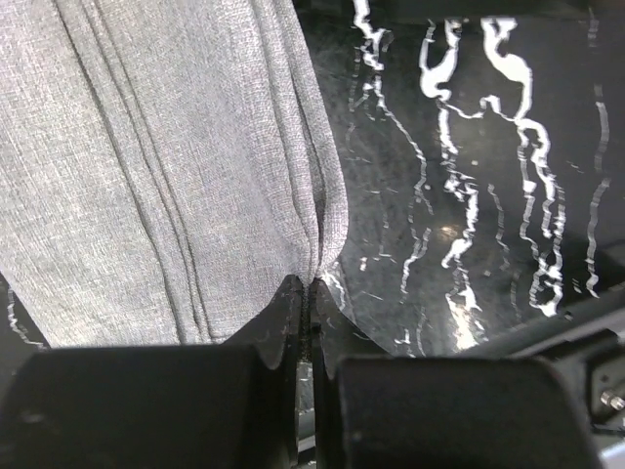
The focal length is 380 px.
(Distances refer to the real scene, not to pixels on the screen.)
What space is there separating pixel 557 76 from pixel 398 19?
103mm

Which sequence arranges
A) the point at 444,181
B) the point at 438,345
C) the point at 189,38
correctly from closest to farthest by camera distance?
the point at 189,38 → the point at 444,181 → the point at 438,345

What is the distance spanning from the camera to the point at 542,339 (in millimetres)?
281

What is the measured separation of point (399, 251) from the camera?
0.23 metres

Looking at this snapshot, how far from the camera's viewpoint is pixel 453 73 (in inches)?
7.96

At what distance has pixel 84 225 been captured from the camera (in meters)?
0.17

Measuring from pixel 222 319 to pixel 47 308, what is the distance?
0.271ft

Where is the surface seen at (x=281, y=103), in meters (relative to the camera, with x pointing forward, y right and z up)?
(0.165, -0.014, 0.059)

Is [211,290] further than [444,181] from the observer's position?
No

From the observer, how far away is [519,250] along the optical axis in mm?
249

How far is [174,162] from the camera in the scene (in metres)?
0.17

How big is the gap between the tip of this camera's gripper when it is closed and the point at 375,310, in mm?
102

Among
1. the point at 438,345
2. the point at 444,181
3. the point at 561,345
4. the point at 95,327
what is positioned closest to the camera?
the point at 95,327

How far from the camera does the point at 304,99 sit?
0.17 m

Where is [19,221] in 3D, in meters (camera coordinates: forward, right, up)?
(0.160, -0.126, 0.007)

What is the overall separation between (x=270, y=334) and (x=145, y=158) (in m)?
0.11

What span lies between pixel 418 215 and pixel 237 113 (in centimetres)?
11.9

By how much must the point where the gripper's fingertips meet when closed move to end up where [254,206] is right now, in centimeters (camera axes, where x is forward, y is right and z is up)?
(3.3, -2.7, 3.4)

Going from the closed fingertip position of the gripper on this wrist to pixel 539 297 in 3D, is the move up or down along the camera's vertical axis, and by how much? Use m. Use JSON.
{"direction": "down", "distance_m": 0.022}

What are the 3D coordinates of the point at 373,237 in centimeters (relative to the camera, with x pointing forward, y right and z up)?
(22.3, 3.5, 0.0)

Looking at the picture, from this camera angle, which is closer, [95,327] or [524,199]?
[95,327]

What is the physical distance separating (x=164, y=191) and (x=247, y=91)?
58 mm

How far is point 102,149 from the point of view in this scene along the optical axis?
0.16 m

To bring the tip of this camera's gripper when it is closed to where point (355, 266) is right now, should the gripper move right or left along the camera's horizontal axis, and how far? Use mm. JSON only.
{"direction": "right", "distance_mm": 27}

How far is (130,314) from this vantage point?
193 millimetres

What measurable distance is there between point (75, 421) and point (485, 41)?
0.773ft
